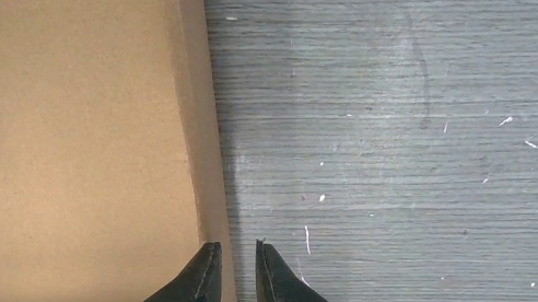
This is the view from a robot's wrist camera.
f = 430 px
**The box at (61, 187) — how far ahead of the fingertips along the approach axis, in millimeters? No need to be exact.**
57 millimetres.

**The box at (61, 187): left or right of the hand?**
Left.

